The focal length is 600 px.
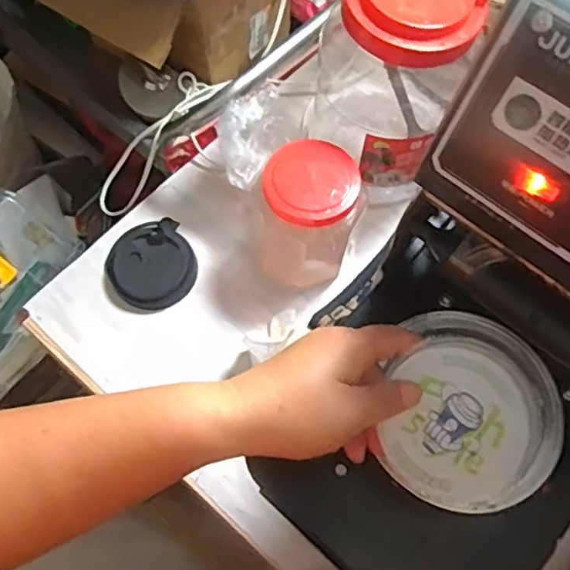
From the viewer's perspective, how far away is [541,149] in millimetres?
289

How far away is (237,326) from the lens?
2.014 ft

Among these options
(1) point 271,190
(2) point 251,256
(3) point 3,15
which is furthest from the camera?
(3) point 3,15

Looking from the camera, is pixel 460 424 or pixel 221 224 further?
pixel 221 224

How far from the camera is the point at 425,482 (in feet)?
1.143

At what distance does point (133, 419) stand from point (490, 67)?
9.79 inches

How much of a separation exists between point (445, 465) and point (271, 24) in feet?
1.896

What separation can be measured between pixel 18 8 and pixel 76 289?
55.6 centimetres

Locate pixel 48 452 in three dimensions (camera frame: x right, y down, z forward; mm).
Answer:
(-123, 87, 308)

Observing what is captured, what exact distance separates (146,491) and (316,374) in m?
0.117

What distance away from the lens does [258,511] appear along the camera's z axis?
0.542 m

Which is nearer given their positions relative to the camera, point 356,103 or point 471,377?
point 471,377

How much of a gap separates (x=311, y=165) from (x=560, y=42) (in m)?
0.312

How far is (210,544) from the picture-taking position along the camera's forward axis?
3.372 feet

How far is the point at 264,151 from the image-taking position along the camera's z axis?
1.978 feet

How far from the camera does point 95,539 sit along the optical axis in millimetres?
1177

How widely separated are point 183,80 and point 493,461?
0.535 metres

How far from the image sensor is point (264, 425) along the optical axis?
0.313 meters

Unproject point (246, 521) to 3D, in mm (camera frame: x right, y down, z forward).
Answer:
(-35, 214, 539)

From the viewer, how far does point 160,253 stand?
0.618 metres

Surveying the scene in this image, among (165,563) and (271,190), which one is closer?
(271,190)

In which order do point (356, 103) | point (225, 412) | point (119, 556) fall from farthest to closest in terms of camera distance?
point (119, 556) > point (356, 103) > point (225, 412)

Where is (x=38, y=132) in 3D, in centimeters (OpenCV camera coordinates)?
(-43.3, -26.8, 104.8)
